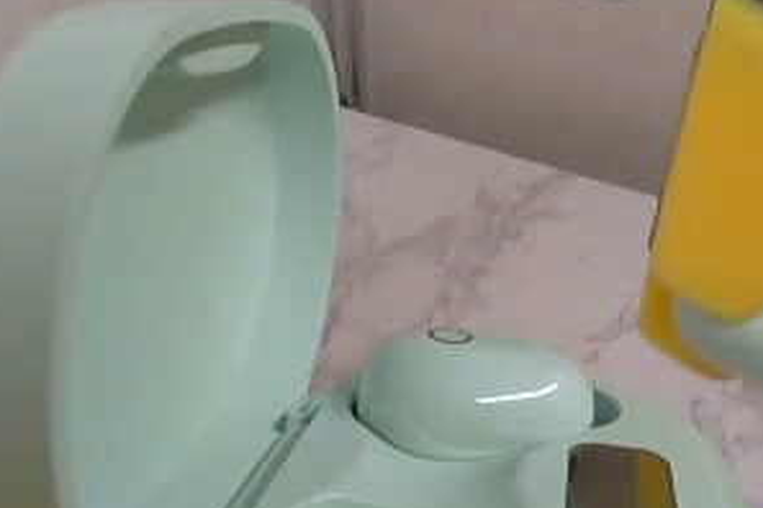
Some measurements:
Question: Which way would a fan aimed from the lid at the earbud at [450, 393] push the air, left or right as seen by the camera?
Answer: right

Question: Were the mint charging case at [152, 129] exchanged with an item placed at the very middle of the picture, in which direction, left or right, would the mint charging case at [152, 129] be carried?
Answer: right

Question: Suppose the earbud at [450, 393] was accidentally set down in the lid's spot. To return it, should it go left or right in this view?
Answer: right

Question: Suppose the picture is rotated 270 degrees clockwise. Is the mint charging case at [152, 129] then in the bottom or top half?
Answer: bottom

